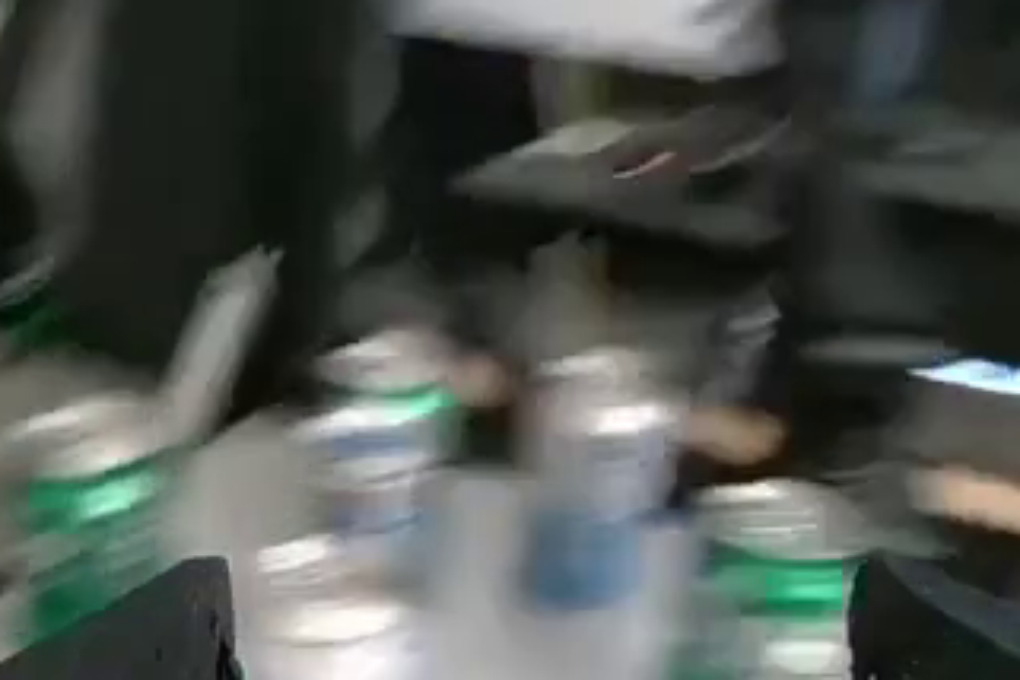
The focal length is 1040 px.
If the blue-and-white can at (602, 414) is tapped gently on its right side as the camera sees it, so it shifts a bit, are the green can at (776, 529) and the blue-and-white can at (602, 414) closer together or further apart afterwards?
Further apart.
Which of the blue-and-white can at (602, 414) or the green can at (776, 529) sits with a smaller gap to the image's lower border?
The green can.
If someone blew on the green can at (776, 529) from the side facing away from the middle of the photo, which way would it drift in the image, left or right?
Left.
Reading the picture as a north-up map, is the blue-and-white can at (602, 414) further north than the green can at (776, 529)?
Yes.
